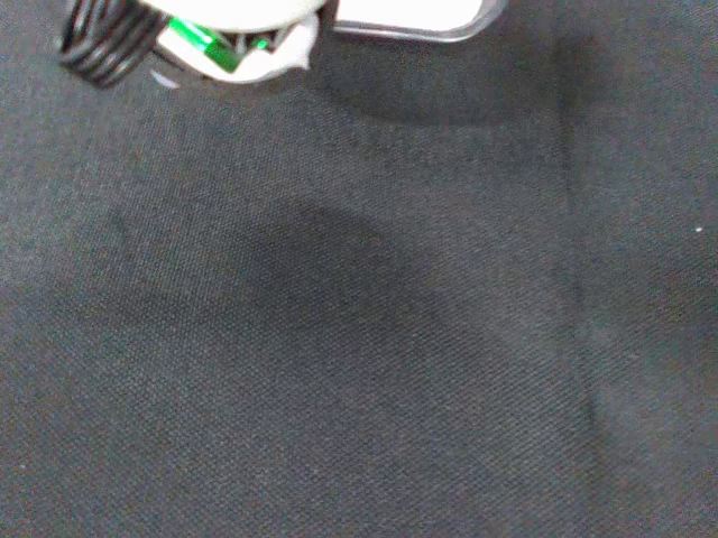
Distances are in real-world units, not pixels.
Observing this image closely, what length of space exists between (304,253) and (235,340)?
0.022 meters

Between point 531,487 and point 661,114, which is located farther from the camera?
point 661,114

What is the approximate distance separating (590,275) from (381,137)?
0.052 metres

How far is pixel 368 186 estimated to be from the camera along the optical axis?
0.141 meters

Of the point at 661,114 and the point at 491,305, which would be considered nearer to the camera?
the point at 491,305

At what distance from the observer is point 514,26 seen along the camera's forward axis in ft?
0.537

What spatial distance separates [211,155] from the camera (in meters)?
0.143

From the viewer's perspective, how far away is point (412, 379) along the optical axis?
4.77 inches

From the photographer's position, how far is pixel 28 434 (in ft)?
0.375

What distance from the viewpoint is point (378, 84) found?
0.154m

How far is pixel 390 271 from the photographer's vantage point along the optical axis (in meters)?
0.132

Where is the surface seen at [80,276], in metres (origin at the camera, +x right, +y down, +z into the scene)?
(-0.052, 0.001, 0.129)

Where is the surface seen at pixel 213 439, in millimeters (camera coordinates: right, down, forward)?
(-25, 28, 115)

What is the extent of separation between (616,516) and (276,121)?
3.94 inches

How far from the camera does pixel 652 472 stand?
115 millimetres

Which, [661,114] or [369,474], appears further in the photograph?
[661,114]

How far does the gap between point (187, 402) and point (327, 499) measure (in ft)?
0.095

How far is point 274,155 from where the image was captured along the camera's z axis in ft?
0.471

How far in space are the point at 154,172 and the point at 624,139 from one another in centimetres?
9.9

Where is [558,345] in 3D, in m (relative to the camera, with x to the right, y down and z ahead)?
(0.036, 0.014, 0.125)
